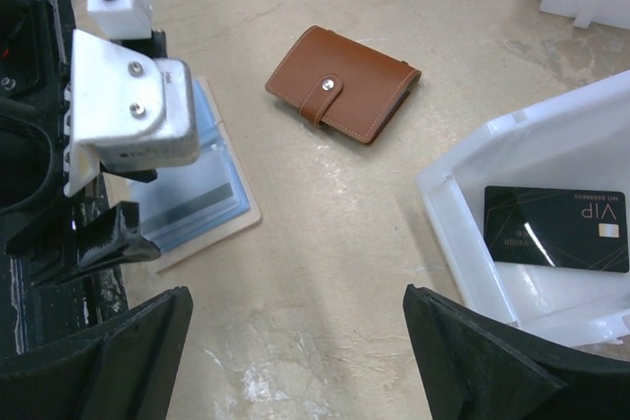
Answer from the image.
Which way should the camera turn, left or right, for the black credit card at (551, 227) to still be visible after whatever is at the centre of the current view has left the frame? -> right
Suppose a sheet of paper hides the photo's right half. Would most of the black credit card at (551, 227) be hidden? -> yes
